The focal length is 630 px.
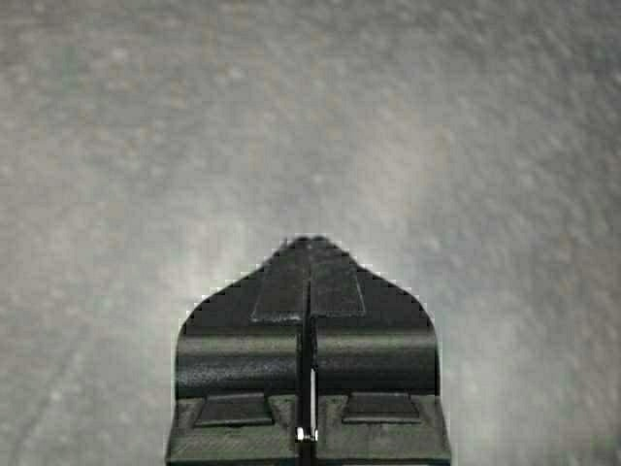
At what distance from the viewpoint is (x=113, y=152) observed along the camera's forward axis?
21.11 inches

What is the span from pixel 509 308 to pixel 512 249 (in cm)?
5.2

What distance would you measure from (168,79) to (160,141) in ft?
0.22

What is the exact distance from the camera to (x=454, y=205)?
0.54 metres

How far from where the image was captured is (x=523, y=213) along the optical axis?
0.55 metres

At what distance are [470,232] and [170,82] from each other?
0.991 ft

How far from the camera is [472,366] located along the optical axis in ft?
1.60

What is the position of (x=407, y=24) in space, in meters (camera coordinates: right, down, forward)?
(0.069, -0.193, 0.622)

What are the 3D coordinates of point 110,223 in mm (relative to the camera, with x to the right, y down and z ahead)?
(-186, 5, 510)

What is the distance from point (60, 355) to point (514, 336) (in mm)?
351

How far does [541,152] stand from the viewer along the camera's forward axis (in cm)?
57.2

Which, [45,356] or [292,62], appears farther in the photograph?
[292,62]

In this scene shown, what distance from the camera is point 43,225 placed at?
1.668 feet

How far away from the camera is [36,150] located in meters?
0.54

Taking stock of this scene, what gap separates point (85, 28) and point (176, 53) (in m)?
0.09

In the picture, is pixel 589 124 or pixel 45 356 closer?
pixel 45 356

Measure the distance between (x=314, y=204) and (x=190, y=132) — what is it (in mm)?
128

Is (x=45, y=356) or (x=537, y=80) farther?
(x=537, y=80)

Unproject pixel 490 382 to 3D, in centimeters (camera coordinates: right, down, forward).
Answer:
(11.9, 12.9, 48.3)

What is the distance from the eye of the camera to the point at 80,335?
18.61 inches

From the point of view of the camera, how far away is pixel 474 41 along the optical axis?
62.0 centimetres
